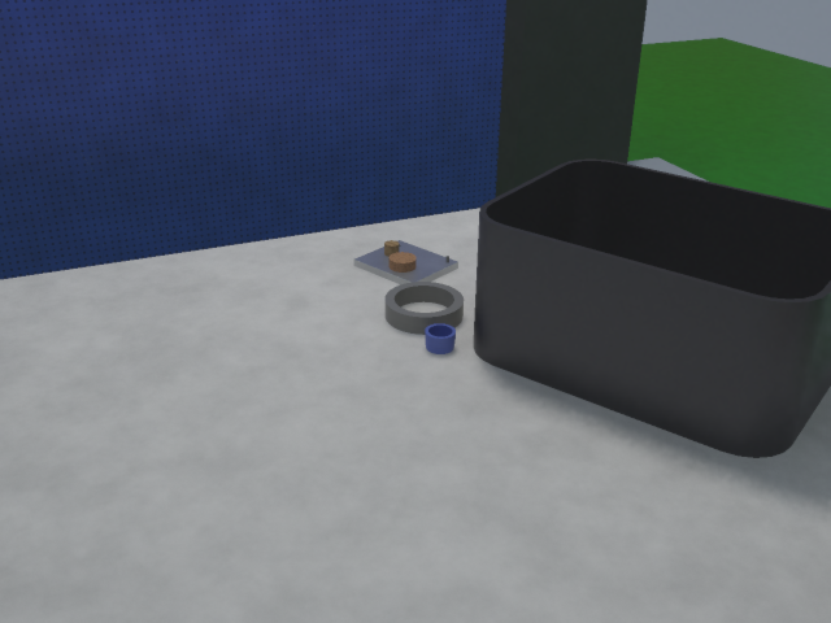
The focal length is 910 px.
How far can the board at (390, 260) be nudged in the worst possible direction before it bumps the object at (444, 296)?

about 2.5 cm

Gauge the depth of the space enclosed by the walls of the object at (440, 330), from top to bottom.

about 1.8 cm

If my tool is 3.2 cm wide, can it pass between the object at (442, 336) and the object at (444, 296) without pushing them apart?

no

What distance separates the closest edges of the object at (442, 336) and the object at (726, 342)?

about 2.1 cm

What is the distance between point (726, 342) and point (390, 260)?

about 52.1 cm

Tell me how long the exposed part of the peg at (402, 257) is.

about 1.4 cm

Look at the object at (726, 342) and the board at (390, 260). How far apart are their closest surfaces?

about 13.1 cm

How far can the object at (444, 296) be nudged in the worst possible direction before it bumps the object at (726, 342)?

about 3.4 cm

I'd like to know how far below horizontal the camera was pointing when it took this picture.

about 28°

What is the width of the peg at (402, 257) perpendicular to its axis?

about 3.8 cm

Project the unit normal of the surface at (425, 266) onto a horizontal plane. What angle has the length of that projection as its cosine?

about 90°

